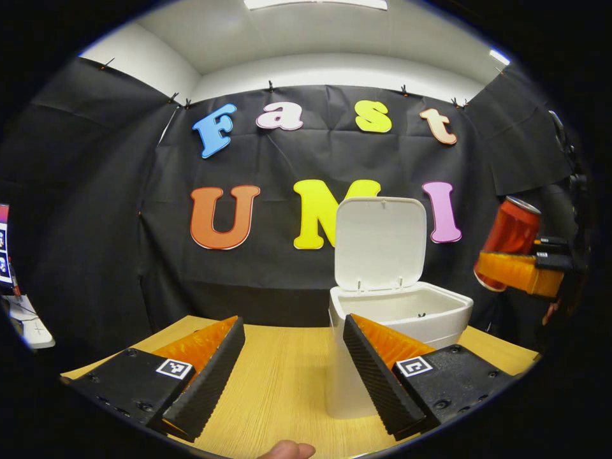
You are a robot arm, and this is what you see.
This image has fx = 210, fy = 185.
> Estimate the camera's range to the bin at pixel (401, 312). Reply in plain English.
32.9cm, roughly.
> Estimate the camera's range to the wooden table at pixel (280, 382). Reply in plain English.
32.9cm, roughly.
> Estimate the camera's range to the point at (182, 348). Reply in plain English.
7.9cm, roughly.
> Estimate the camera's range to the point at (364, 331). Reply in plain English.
11.6cm, roughly.
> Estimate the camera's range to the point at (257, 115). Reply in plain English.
81.3cm, roughly.
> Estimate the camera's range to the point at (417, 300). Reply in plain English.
32.8cm, roughly.
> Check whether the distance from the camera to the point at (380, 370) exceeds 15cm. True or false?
false
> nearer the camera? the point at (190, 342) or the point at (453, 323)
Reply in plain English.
the point at (190, 342)
